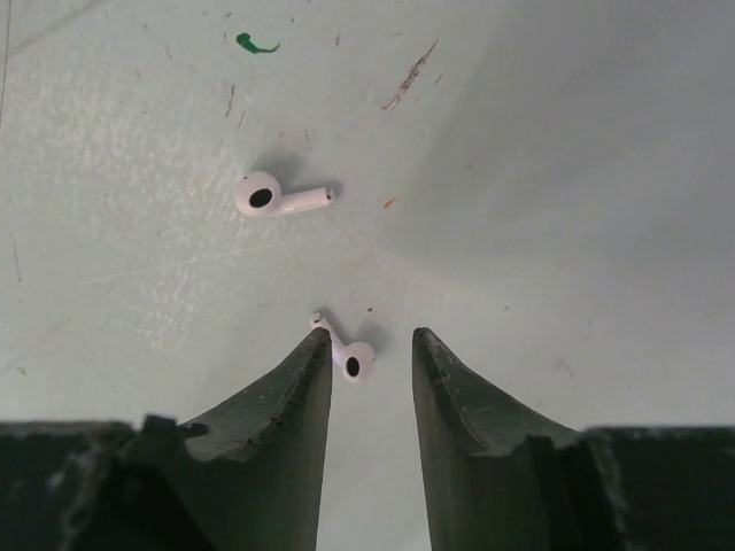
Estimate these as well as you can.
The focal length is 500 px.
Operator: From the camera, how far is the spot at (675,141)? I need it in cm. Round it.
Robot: 15 centimeters
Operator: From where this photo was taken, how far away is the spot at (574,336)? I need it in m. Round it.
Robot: 0.19 meters
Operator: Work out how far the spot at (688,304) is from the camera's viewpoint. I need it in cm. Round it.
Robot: 18 centimeters
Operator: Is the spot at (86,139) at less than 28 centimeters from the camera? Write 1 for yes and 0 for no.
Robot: 1
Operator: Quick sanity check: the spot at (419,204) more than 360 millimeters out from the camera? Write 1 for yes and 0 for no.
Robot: 0
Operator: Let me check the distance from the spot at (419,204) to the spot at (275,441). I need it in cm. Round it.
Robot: 11 centimeters
